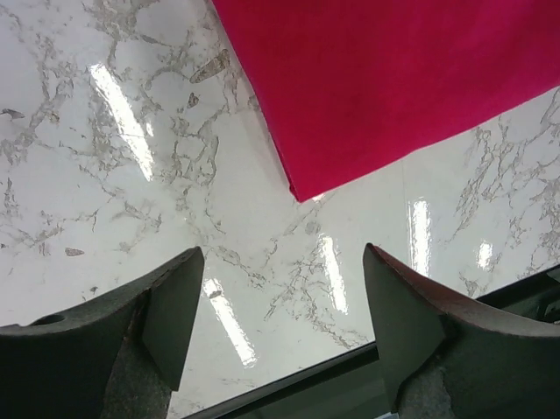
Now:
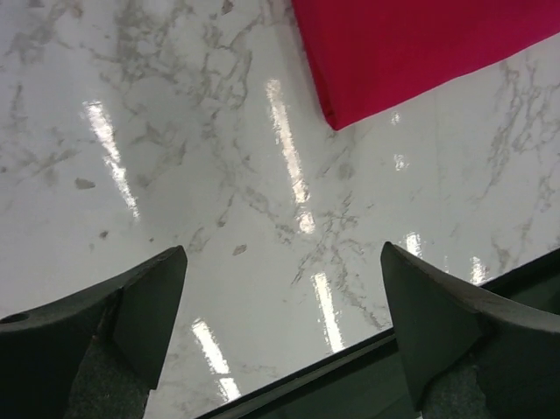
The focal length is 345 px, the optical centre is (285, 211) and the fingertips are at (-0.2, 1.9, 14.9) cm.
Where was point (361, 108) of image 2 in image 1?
[322, 184]
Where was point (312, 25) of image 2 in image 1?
[273, 118]
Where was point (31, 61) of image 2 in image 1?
[17, 161]
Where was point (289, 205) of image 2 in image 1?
[260, 257]
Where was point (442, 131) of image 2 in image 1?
[409, 189]
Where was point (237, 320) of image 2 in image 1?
[215, 347]
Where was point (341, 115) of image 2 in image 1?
[303, 190]
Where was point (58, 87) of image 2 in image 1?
[42, 179]
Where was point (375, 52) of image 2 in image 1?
[335, 138]
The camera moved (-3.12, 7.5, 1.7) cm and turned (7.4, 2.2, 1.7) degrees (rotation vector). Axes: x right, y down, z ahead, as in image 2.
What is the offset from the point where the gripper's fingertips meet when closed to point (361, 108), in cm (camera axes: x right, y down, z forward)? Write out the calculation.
Same point in image 1: (322, 184)
Lens distortion: small
With the camera's turn undone = (322, 184) rotated by (-7.4, -2.2, -1.7) degrees = (308, 228)
Shift in y = 228 - 108 = 120 px
Pixels from centre = 228 - 211 = 17 px
Depth = (focal length * move down - pixels from centre * move ahead) / shift = (345 * 7.5 - 17 * 1.7) / 120 = (2587.5 - 28.9) / 120 = 2558.6 / 120 = 21.3 cm
Right of the camera = (x - centre x) * depth / focal length = (361 - 285) * 21.3 / 345 = 4.7 cm
Down from the camera = (y - centre y) * depth / focal length = (108 - 211) * 21.3 / 345 = -6.4 cm
Offset = (right, down, depth) - fingertips = (4.7, -6.4, 21.3) - (-0.2, 1.9, 14.9) = (4.9, -8.3, 6.4) cm
Between the fingers? no
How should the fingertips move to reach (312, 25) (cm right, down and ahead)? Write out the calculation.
Same point in image 1: (273, 118)
Lens distortion: small
With the camera's turn undone = (273, 118) rotated by (-7.4, -2.2, -1.7) degrees = (258, 165)
Shift in y = 165 - 25 = 140 px
Pixels from centre = 165 - 211 = -46 px
Depth = (focal length * move down - pixels from centre * move ahead) / shift = (345 * 7.5 - (-46) * 1.7) / 140 = (2587.5 - (-78.2)) / 140 = 2665.7 / 140 = 19.0 cm
Right of the camera = (x - centre x) * depth / focal length = (312 - 285) * 19.0 / 345 = 1.5 cm
Down from the camera = (y - centre y) * depth / focal length = (25 - 211) * 19.0 / 345 = -10.2 cm
Offset = (right, down, depth) - fingertips = (1.5, -10.2, 19.0) - (-0.2, 1.9, 14.9) = (1.7, -12.1, 4.1) cm
Between the fingers? no
